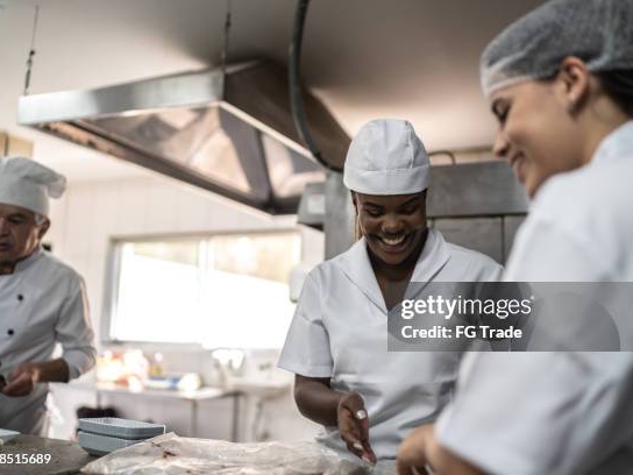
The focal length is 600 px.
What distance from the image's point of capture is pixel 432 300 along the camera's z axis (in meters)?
1.63

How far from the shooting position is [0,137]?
4728 millimetres

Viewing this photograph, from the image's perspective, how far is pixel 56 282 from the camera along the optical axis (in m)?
2.47

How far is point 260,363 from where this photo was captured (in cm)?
538

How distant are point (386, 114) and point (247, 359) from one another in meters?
2.66

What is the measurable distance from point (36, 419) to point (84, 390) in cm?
372

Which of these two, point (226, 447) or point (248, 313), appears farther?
point (248, 313)

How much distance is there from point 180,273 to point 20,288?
3.85 meters

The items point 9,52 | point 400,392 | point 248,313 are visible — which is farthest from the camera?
point 248,313

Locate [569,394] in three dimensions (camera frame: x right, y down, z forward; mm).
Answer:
(240, 148, 568)

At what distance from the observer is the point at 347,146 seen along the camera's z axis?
3.20m

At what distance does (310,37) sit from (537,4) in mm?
1038

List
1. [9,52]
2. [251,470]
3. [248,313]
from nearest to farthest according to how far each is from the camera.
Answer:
[251,470] → [9,52] → [248,313]

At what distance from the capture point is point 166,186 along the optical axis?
614 cm

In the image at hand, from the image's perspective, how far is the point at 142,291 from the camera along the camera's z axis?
6.35 meters

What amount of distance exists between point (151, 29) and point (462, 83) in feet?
5.63

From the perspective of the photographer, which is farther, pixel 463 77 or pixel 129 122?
pixel 463 77

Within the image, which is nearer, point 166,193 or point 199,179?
point 199,179

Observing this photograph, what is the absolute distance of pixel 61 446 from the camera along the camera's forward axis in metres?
1.62

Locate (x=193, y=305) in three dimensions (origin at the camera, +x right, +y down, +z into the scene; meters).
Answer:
(-1.22, 0.68, 6.00)

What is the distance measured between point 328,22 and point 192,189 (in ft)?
3.80

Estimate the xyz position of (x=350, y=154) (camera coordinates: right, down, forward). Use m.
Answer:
(0.09, -0.22, 1.62)

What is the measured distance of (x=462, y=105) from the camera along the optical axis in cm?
380
